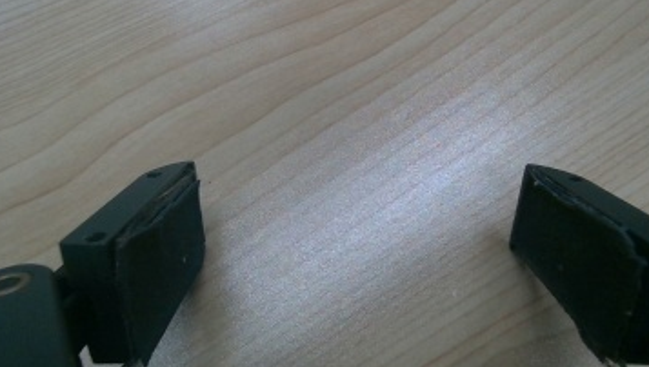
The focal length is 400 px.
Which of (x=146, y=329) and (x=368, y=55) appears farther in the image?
(x=368, y=55)

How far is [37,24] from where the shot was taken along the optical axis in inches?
5.34

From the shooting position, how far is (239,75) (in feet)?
0.416

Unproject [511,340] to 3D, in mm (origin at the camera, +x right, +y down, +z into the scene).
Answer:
(45, 38, 93)

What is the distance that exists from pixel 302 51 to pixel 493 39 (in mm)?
65

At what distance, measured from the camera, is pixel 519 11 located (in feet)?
0.460

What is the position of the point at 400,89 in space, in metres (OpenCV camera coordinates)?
(0.024, -0.029, 0.125)

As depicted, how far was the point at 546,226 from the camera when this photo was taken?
0.258 feet

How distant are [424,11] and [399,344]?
111mm

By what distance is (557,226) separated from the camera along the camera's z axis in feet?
0.248

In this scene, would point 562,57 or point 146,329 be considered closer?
point 146,329

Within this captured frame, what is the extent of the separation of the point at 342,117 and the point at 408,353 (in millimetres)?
68

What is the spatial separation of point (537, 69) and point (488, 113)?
26mm

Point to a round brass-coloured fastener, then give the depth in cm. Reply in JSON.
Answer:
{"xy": [6, 284], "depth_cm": 6.2}

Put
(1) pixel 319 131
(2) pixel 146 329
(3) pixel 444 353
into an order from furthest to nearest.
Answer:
(1) pixel 319 131, (3) pixel 444 353, (2) pixel 146 329

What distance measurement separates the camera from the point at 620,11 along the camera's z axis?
14.1cm

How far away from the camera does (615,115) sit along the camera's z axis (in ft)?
0.399

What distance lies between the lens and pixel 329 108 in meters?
0.122
